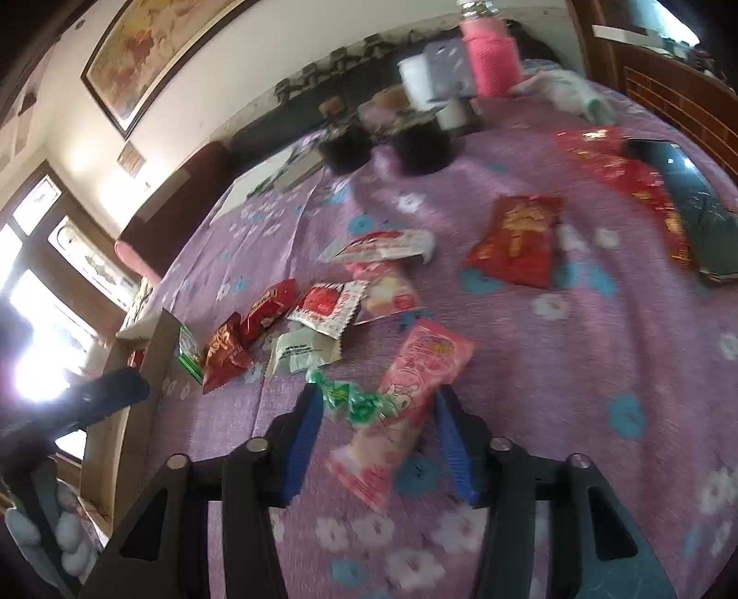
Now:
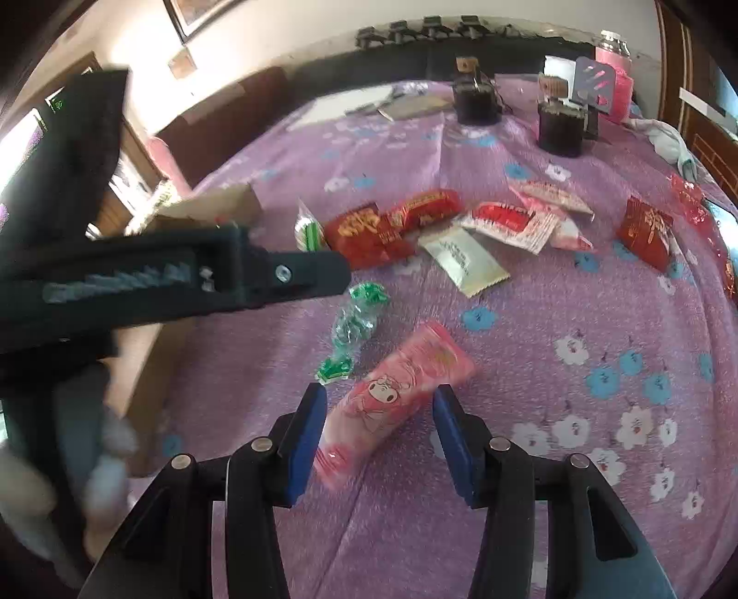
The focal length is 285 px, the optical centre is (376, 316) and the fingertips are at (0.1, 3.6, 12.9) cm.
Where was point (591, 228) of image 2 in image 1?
[432, 269]
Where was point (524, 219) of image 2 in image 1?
[335, 296]
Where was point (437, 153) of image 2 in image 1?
[295, 230]
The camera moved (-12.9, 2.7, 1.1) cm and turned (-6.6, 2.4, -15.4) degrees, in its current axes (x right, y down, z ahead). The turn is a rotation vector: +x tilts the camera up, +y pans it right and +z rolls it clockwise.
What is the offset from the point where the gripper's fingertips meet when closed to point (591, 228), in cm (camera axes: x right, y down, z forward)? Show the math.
Same point in image 1: (432, 269)
Lens distortion: too large to triangulate
Depth ≈ 16.8 cm
Right of the camera ≈ 16.9 cm
Down from the camera ≈ -6.9 cm
From the fingertips = (right, down, depth) - fingertips = (16.9, -6.9, 16.8) - (0.1, 3.6, 12.9) = (16.8, -10.5, 3.9) cm
Between the fingers? no
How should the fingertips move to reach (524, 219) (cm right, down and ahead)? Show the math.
Same point in image 1: (335, 296)
Lens distortion: too large to triangulate
Depth ≈ 16.7 cm
Right of the camera ≈ 10.1 cm
Down from the camera ≈ -6.7 cm
From the fingertips = (right, down, depth) - fingertips = (10.1, -6.7, 16.7) - (0.1, 3.6, 12.9) = (10.0, -10.3, 3.8) cm
Between the fingers? no
